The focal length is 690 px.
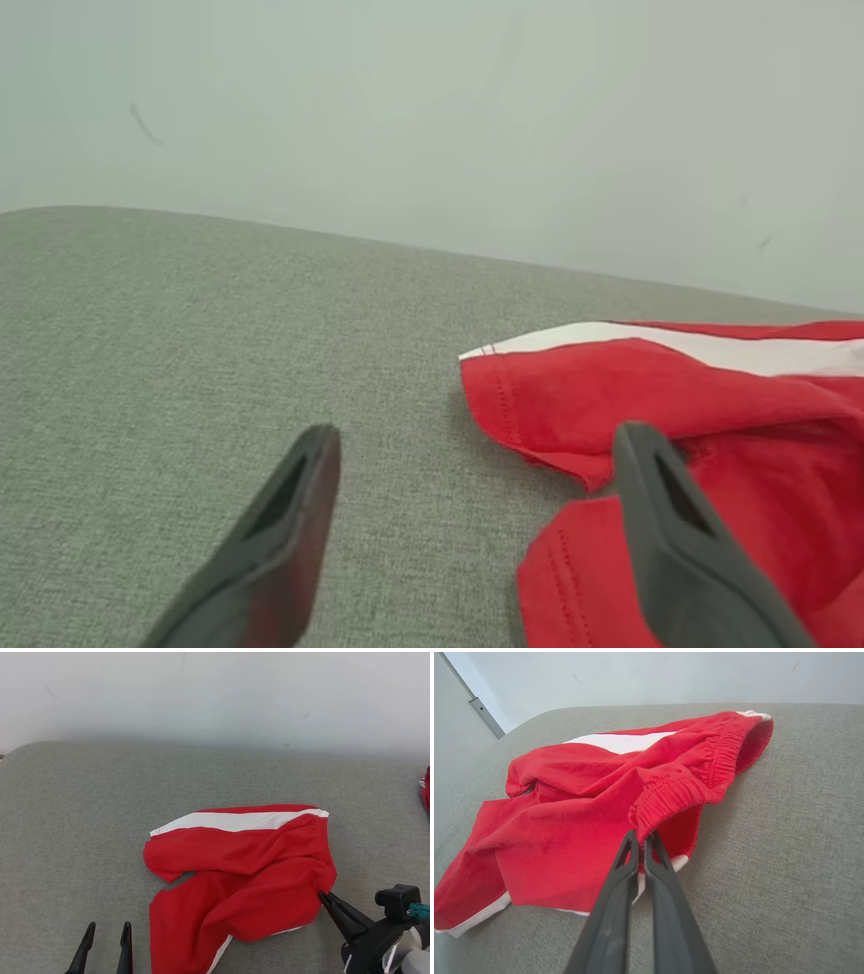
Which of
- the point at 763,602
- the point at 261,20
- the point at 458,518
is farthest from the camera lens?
the point at 261,20

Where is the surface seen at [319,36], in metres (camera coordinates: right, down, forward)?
(-0.088, -0.224, 0.577)

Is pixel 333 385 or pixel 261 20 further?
pixel 261 20

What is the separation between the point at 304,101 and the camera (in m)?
0.595

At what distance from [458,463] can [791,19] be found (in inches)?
20.02

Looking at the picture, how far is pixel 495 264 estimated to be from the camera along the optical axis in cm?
43.9

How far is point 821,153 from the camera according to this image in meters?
0.596

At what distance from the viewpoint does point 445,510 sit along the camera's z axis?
230 mm

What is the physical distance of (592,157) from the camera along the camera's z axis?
23.85 inches

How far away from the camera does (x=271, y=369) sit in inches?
11.52

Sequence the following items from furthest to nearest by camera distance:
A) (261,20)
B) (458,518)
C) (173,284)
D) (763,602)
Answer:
(261,20), (173,284), (458,518), (763,602)

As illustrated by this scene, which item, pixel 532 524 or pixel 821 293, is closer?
pixel 532 524

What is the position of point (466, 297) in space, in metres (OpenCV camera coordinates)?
(0.018, -0.013, 0.383)

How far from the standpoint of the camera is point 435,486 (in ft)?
0.784

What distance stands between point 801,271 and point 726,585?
651 mm

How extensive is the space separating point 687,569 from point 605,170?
1.873 ft

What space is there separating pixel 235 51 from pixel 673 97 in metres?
0.355

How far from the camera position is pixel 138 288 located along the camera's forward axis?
13.86 inches

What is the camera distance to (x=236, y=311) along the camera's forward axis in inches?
13.27

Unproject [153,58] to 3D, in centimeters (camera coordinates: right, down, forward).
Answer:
(-22.1, -20.9, 58.5)

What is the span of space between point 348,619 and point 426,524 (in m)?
0.044

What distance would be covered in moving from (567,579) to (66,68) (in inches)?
23.11

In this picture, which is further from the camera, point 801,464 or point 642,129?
point 642,129
